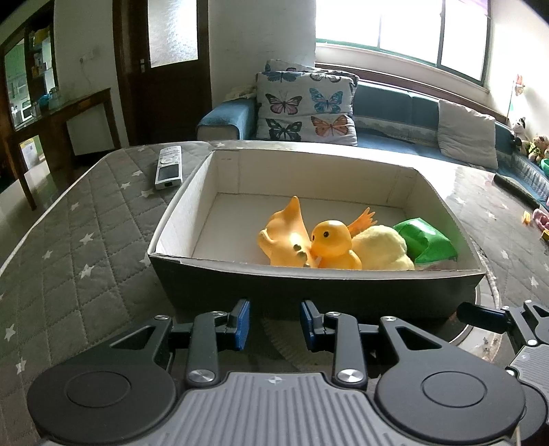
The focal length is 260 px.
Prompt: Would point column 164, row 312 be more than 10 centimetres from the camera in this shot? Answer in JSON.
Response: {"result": true}

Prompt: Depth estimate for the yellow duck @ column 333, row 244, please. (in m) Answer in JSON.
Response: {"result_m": 0.208}

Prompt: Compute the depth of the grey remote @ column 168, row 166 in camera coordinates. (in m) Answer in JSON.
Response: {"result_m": 0.416}

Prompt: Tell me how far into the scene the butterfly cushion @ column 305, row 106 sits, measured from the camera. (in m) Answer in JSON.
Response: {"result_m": 1.414}

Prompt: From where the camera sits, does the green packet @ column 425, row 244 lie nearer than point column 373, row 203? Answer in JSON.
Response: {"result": true}

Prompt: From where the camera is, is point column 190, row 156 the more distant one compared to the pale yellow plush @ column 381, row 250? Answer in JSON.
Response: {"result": true}

